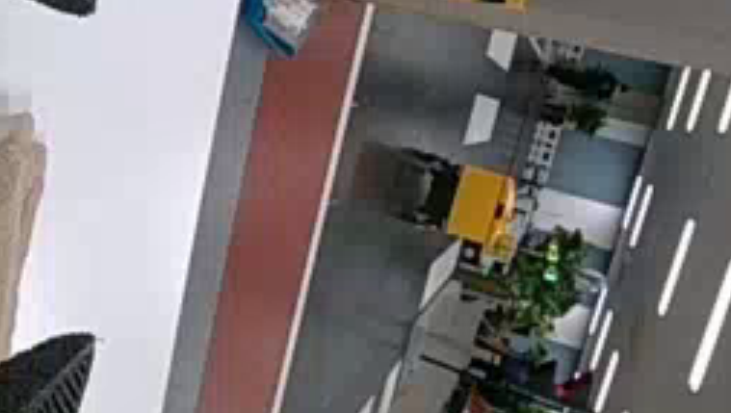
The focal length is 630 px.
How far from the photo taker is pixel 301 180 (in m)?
2.772

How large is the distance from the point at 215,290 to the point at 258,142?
1.846ft

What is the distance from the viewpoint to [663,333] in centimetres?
779.0

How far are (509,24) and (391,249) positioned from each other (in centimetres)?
277.8

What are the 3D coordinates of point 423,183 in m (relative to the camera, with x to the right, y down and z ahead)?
(0.475, -0.198, 5.229)

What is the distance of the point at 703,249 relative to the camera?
701.2cm

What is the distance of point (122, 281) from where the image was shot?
42.7cm

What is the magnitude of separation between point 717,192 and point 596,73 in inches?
291.90

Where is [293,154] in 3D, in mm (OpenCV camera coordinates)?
(-303, -219, 2597)

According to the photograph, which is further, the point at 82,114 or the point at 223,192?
the point at 223,192

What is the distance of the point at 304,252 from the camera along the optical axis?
309.2 centimetres

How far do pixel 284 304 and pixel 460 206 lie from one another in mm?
2113

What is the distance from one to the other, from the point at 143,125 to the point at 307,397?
12.114 feet

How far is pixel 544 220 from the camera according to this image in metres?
15.412

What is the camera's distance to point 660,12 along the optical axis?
1.739 metres

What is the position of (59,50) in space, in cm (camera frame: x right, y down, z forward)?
(-16.3, -8.3, 32.2)

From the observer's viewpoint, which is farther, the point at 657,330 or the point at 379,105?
the point at 657,330

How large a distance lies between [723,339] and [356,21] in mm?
4574

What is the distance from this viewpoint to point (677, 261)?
796.5 cm

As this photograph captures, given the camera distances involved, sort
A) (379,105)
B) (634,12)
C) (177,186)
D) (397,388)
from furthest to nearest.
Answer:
1. (397,388)
2. (379,105)
3. (634,12)
4. (177,186)

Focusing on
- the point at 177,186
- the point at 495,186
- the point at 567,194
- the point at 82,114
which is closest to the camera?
the point at 82,114

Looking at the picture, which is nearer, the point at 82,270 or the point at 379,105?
the point at 82,270

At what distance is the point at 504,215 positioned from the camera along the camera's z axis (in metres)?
4.684
